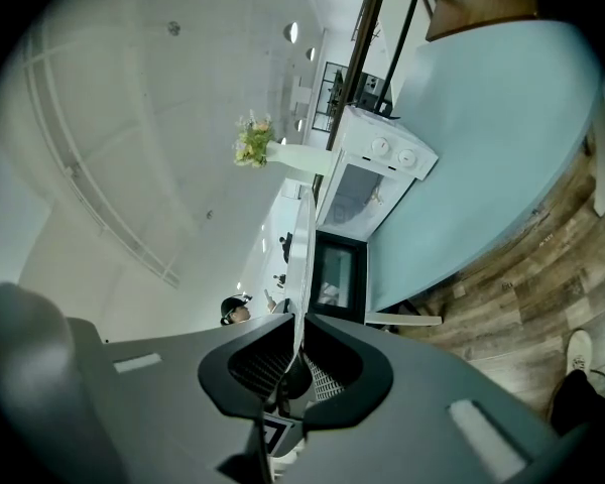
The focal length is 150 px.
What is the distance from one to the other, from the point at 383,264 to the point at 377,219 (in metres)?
0.163

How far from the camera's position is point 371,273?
0.530 metres

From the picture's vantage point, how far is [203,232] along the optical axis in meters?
3.438

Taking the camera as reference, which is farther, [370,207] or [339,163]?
[370,207]

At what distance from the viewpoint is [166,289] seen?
2436mm

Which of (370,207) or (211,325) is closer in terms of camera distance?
(370,207)

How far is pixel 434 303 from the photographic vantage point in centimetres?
82.8

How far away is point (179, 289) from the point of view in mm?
2723

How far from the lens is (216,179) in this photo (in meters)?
3.254

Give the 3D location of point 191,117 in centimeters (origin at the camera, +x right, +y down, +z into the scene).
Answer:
(-195.6, -218.3, 185.2)

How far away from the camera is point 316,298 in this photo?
1.599 ft

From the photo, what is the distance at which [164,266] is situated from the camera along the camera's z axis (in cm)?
235.2

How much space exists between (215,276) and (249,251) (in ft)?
3.274

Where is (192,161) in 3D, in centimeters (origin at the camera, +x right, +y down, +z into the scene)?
(-214.5, -155.5, 237.4)

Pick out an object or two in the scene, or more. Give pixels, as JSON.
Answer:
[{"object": "plate", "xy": [303, 244]}]

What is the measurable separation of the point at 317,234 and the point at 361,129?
1.291 ft

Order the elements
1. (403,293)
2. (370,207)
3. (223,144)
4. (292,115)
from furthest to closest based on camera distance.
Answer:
(292,115), (223,144), (370,207), (403,293)

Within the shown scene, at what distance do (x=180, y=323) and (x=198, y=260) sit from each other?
4.681 feet
